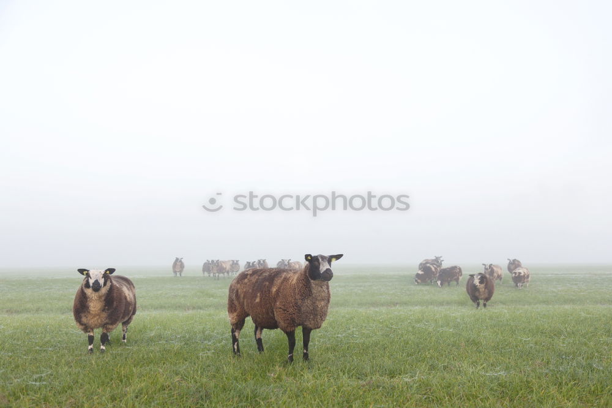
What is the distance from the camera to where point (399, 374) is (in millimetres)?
7309

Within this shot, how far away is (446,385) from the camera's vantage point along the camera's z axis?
6.56m

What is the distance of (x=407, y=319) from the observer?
45.8 ft

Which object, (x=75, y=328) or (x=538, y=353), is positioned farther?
(x=75, y=328)

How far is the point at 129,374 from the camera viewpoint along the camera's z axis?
6945 millimetres

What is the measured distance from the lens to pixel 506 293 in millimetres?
28375

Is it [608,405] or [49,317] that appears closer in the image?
[608,405]

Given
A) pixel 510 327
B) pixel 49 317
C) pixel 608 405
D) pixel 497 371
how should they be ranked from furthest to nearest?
pixel 49 317 > pixel 510 327 > pixel 497 371 > pixel 608 405

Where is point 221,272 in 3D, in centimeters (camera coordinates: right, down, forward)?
(-1244, 1002, 4831)

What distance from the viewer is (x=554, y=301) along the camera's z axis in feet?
79.2

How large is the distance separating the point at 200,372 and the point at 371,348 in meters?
4.67

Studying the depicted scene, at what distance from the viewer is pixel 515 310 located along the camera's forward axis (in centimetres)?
1662

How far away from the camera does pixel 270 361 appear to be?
26.5ft

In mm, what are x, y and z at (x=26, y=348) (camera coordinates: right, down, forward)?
(-7924, 4105, 9336)

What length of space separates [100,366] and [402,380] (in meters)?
6.68

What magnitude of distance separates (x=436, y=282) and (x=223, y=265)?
29.2 meters

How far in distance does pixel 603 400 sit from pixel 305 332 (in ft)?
18.6

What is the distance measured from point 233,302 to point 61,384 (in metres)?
4.11

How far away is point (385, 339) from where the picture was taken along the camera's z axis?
1015 cm

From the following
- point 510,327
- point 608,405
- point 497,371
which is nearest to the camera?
point 608,405

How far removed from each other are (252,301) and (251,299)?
6 centimetres

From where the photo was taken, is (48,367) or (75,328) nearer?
(48,367)

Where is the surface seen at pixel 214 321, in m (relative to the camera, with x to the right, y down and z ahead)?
(-3.95, 5.09, 14.23)
